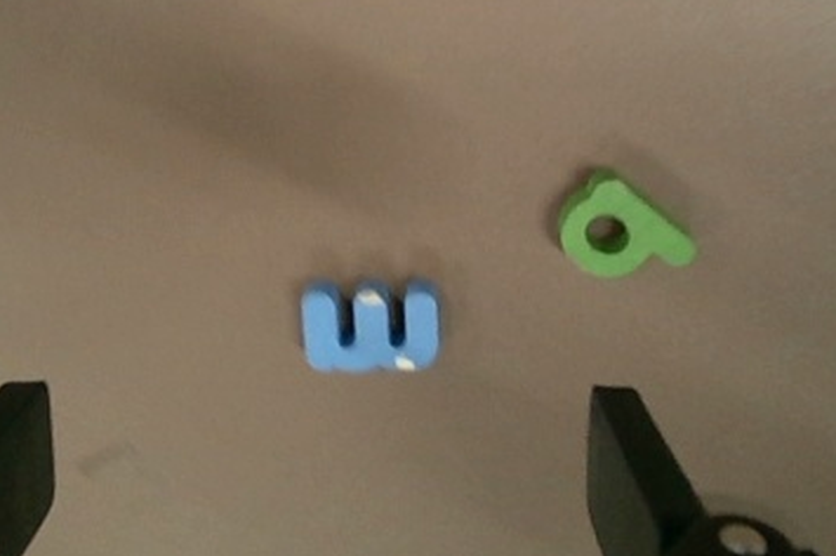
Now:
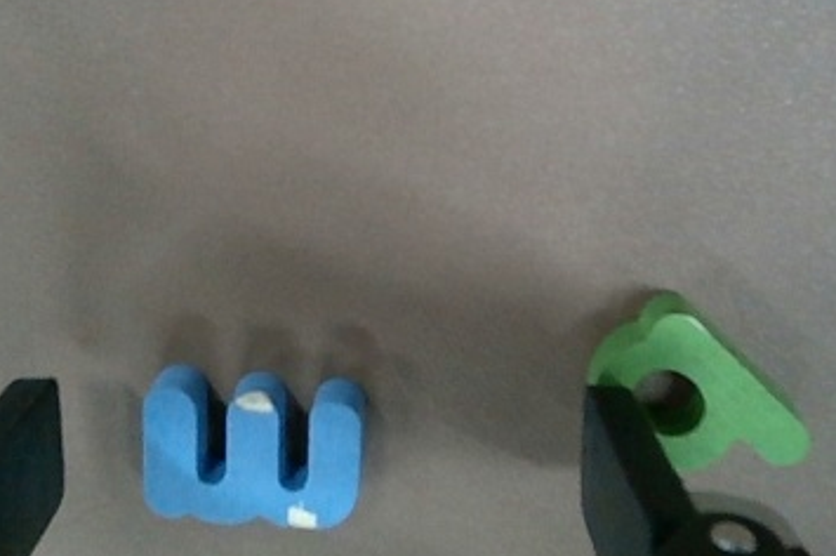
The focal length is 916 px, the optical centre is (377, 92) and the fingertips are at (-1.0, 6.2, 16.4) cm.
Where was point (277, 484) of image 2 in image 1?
[388, 344]
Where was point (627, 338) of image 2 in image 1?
[579, 198]
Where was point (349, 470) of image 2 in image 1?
[431, 332]
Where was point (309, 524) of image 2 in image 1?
[409, 367]
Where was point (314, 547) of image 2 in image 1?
[413, 381]
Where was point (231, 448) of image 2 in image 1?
[358, 325]
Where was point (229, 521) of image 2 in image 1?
[360, 370]
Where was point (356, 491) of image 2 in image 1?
[437, 344]
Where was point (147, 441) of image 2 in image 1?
[306, 326]
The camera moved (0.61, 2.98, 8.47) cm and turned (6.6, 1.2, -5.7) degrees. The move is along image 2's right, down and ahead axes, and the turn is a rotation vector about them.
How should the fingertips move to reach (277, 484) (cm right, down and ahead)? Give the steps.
In image 1: (388, 344)
Lens distortion: small
With the camera's turn undone = (388, 344) rotated by (-6.6, -1.2, 5.7) degrees = (337, 461)
Disparity in x = 337 - 277 = 60 px
Pixels from centre = 337 - 377 = -40 px
Depth = (focal length * move right - pixels from centre * move ahead) / disparity = (916 * 0.61 - (-40) * 8.47) / 60 = (558.76 - (-338.8)) / 60 = 897.56 / 60 = 15.0 cm
Right of the camera = (x - centre x) * depth / focal length = (277 - 377) * 15.0 / 916 = -1.6 cm
Down from the camera = (y - centre y) * depth / focal length = (484 - 92) * 15.0 / 916 = 6.4 cm
Offset = (right, down, depth) - fingertips = (-1.6, 6.4, 15.0) - (-1.0, 6.2, 16.4) = (-0.6, 0.2, -1.4) cm
Between the fingers? yes
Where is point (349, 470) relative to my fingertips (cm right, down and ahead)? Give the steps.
In image 1: (431, 332)
Lens distortion: small
With the camera's turn undone = (431, 332) rotated by (-6.6, -1.2, 5.7) degrees = (383, 452)
Disparity in x = 383 - 349 = 34 px
Pixels from centre = 383 - 377 = 6 px
Depth = (focal length * move right - pixels from centre * move ahead) / disparity = (916 * 0.61 - 6 * 8.47) / 34 = (558.76 - 50.82) / 34 = 507.94 / 34 = 14.9 cm
Right of the camera = (x - centre x) * depth / focal length = (349 - 377) * 14.9 / 916 = -0.5 cm
Down from the camera = (y - centre y) * depth / focal length = (470 - 92) * 14.9 / 916 = 6.1 cm
Offset = (right, down, depth) - fingertips = (-0.5, 6.1, 14.9) - (-1.0, 6.2, 16.4) = (0.5, -0.1, -1.5) cm
Between the fingers? yes
